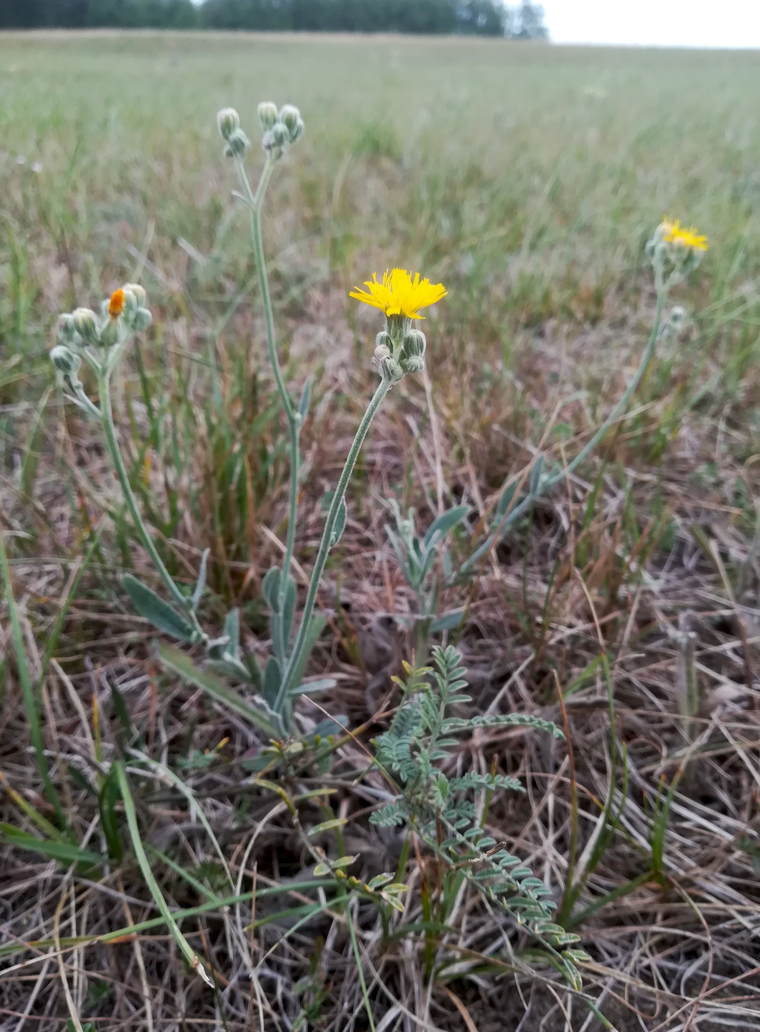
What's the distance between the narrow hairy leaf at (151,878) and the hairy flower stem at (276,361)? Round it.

About 0.13 m.

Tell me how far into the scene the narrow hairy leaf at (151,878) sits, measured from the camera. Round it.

About 0.15 m.

